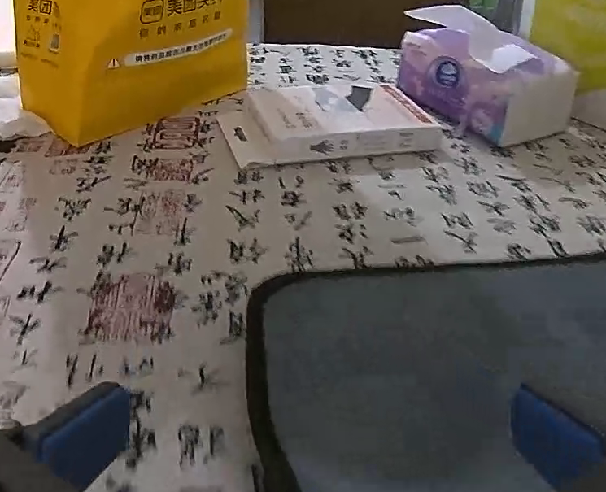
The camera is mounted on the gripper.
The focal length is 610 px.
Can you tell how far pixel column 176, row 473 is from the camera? 22.4 centimetres.
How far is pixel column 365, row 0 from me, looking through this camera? 114.1 centimetres.
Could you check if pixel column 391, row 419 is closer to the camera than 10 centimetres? No.
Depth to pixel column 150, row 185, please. 39.7 centimetres.
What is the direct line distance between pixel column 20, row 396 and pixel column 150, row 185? 18.7 centimetres.
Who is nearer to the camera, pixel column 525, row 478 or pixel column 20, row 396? Pixel column 525, row 478.
